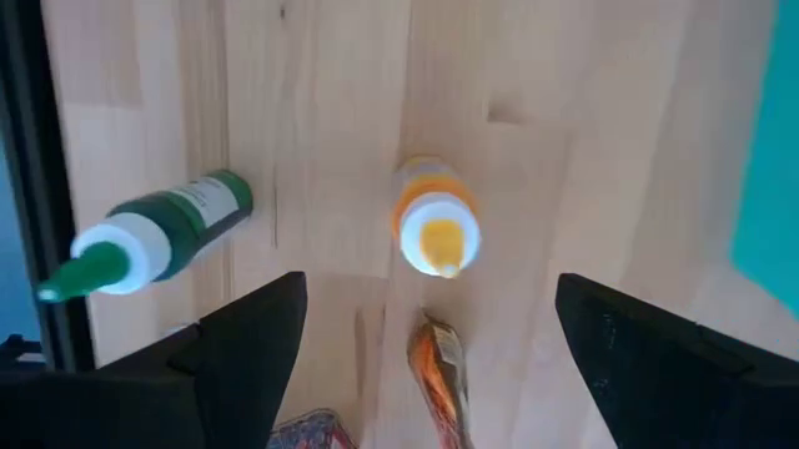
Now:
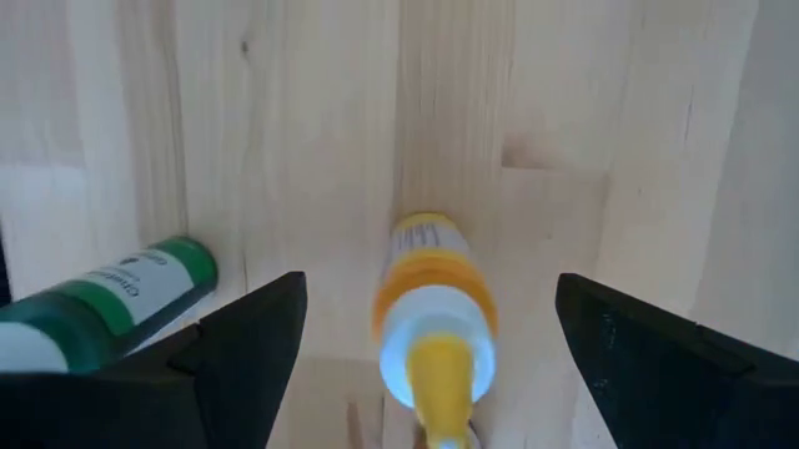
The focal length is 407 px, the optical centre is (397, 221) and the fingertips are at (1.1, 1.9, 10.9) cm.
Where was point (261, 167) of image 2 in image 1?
[293, 113]
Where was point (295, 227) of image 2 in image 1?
[319, 164]
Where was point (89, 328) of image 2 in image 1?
[180, 224]
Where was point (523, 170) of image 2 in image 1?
[503, 124]
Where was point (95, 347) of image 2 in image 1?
[185, 238]
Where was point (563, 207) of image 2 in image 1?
[535, 156]
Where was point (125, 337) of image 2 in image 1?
[200, 237]
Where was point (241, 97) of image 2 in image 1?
[278, 55]
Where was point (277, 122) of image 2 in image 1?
[308, 77]
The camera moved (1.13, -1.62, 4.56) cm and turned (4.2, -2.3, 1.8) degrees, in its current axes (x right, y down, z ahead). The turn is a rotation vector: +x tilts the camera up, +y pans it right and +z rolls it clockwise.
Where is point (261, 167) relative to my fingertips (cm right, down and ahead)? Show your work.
Match in image 1: (293, 113)
Lens distortion: small
Corrected for the turn = (293, 113) rotated by (-4.2, 2.3, -1.8) degrees = (309, 148)
Parallax in x = 309 - 261 = 48 px
Pixels from centre = 309 - 397 = -88 px
Depth = (focal length * move right - pixels from centre * move ahead) / parallax = (407 * 1.13 - (-88) * 4.56) / 48 = (459.91 - (-401.28)) / 48 = 861.19 / 48 = 17.9 cm
Right of the camera = (x - centre x) * depth / focal length = (261 - 397) * 17.9 / 407 = -6.0 cm
Down from the camera = (y - centre y) * depth / focal length = (167 - 221) * 17.9 / 407 = -2.4 cm
Offset = (right, down, depth) - fingertips = (-6.0, -2.4, 17.9) - (1.1, 1.9, 10.9) = (-7.1, -4.3, 7.0) cm
If I closed now, would that point be between the fingertips? no
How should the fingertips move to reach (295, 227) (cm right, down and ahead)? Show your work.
Match in image 1: (319, 164)
Lens distortion: small
Corrected for the turn = (319, 164) rotated by (-4.2, 2.3, -1.8) degrees = (335, 197)
Parallax in x = 335 - 295 = 40 px
Pixels from centre = 335 - 397 = -62 px
Depth = (focal length * move right - pixels from centre * move ahead) / parallax = (407 * 1.13 - (-62) * 4.56) / 40 = (459.91 - (-282.72)) / 40 = 742.63 / 40 = 18.6 cm
Right of the camera = (x - centre x) * depth / focal length = (295 - 397) * 18.6 / 407 = -4.7 cm
Down from the camera = (y - centre y) * depth / focal length = (227 - 221) * 18.6 / 407 = 0.3 cm
Offset = (right, down, depth) - fingertips = (-4.7, 0.3, 18.6) - (1.1, 1.9, 10.9) = (-5.8, -1.6, 7.7) cm
If I closed now, would that point be between the fingertips? no
